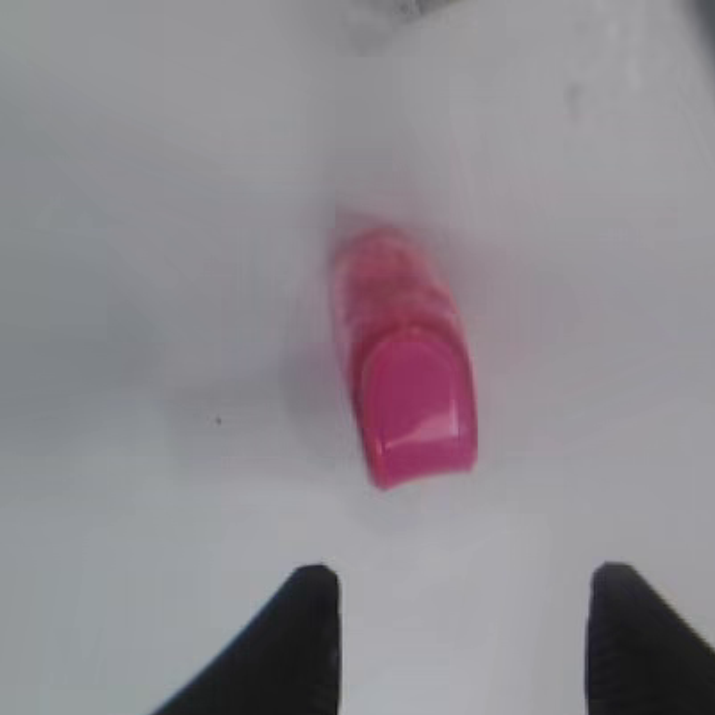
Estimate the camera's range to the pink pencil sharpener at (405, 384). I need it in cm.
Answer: ~12.9 centimetres
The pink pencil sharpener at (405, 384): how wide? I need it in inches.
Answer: ~0.8 inches
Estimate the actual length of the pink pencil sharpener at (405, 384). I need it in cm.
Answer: ~4.4 centimetres
